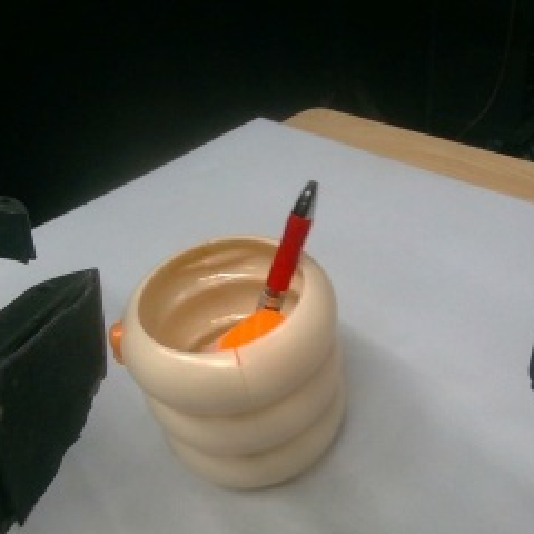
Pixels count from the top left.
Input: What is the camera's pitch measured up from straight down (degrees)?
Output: roughly 51 degrees
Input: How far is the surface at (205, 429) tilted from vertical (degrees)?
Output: roughly 12 degrees
